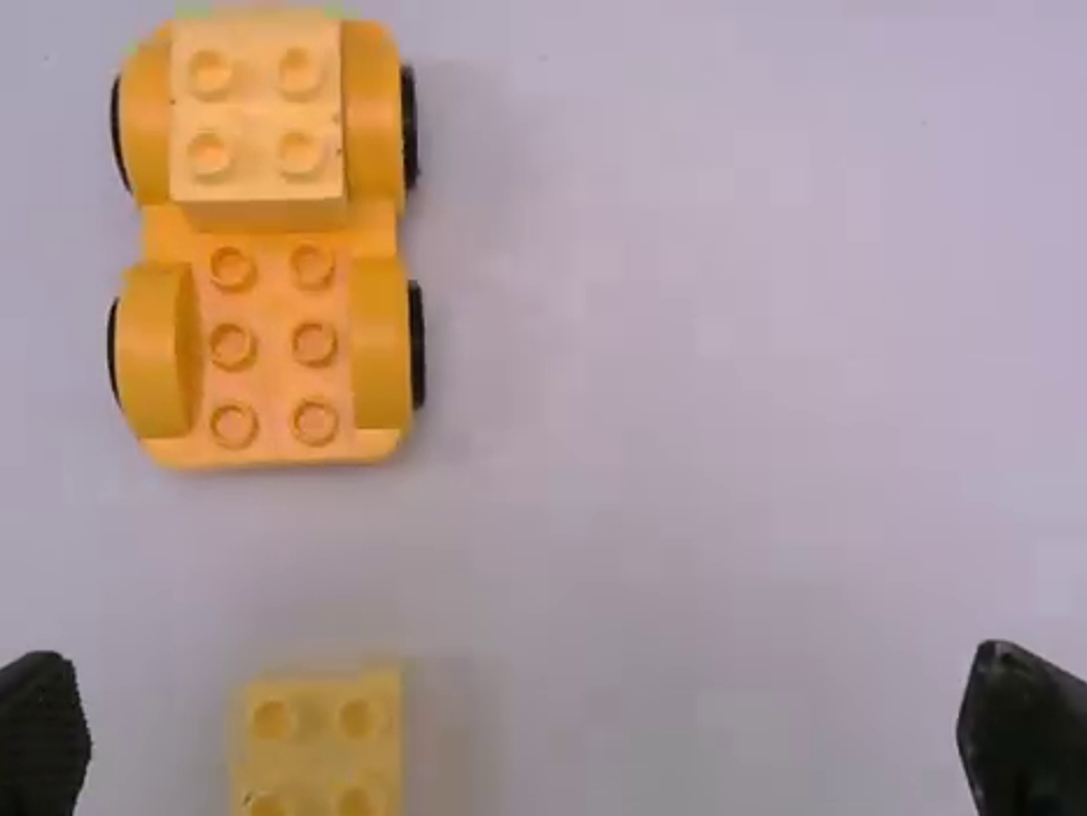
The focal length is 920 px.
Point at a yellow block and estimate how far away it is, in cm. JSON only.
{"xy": [316, 737], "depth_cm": 17.3}
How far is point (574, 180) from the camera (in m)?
0.21
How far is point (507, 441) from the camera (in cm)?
20.4
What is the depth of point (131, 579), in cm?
19.2
